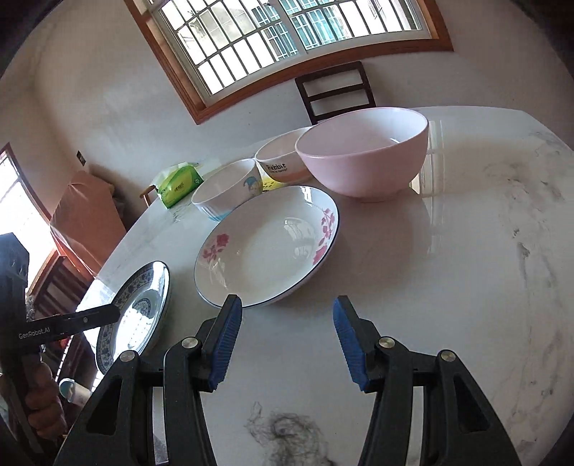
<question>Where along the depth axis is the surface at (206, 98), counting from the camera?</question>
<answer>~112.5 cm</answer>
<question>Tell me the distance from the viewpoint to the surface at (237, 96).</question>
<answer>~98.6 cm</answer>
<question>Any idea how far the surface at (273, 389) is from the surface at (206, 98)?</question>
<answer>~152.0 cm</answer>
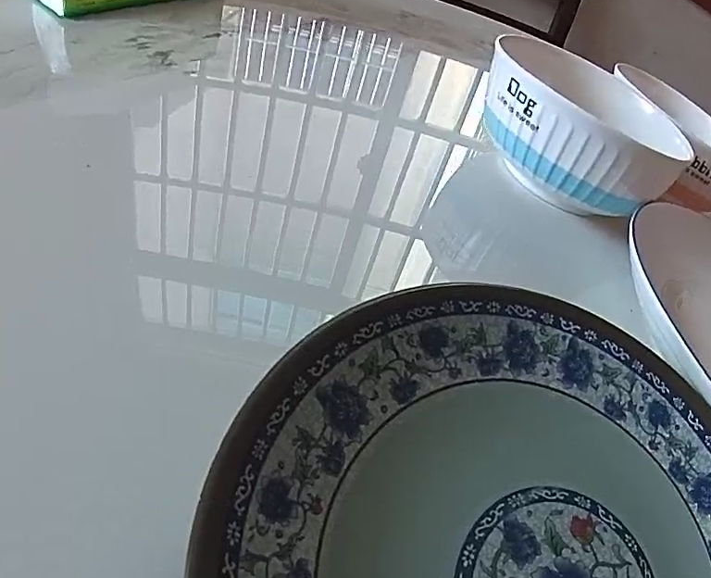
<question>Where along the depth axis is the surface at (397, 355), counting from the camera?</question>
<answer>~15.4 cm</answer>
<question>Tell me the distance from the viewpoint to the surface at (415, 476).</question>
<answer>~14.1 cm</answer>
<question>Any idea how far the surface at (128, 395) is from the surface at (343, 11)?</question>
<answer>~39.5 cm</answer>
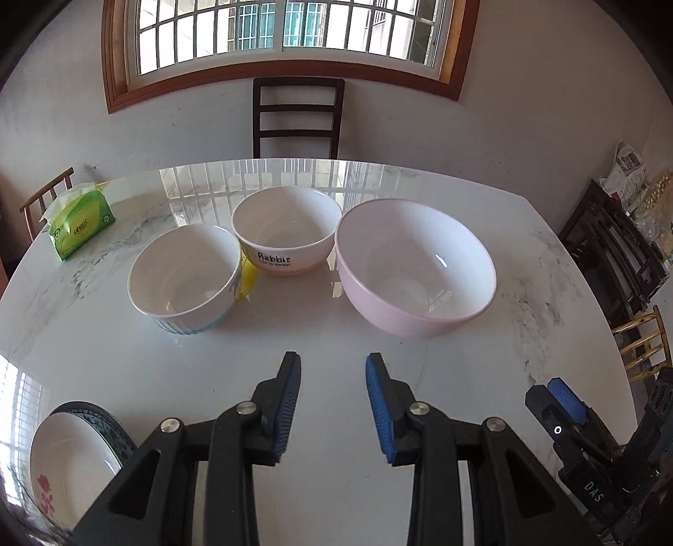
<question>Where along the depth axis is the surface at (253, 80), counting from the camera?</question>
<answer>~67.3 cm</answer>
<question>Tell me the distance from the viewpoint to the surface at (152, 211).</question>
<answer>~33.6 cm</answer>
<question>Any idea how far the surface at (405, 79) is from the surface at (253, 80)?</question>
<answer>~57.3 cm</answer>
